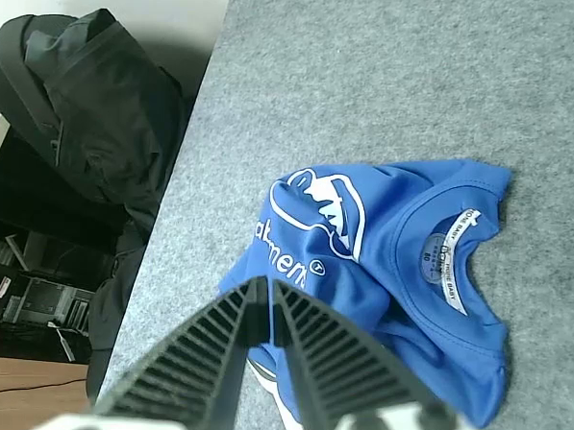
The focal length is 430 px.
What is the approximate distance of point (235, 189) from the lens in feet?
1.548

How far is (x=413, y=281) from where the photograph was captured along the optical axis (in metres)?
0.313

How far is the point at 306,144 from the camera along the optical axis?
442mm

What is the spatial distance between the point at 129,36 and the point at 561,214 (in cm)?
48.9

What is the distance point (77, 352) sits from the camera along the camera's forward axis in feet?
4.623

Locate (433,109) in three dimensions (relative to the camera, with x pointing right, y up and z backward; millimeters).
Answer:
(128, 92, -380)

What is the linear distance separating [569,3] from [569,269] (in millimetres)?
221

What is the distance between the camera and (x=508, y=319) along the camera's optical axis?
295mm

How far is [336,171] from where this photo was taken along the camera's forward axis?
364 millimetres

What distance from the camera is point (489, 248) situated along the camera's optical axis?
1.040ft

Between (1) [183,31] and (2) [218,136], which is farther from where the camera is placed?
(1) [183,31]

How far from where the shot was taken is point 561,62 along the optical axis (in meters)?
0.335

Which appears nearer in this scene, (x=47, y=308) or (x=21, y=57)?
(x=21, y=57)

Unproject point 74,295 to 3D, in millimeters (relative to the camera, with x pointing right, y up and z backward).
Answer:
(-725, -274, -1500)

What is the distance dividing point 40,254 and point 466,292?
6.301ft

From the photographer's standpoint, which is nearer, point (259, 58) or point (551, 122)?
point (551, 122)

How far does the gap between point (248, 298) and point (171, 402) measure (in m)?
0.041
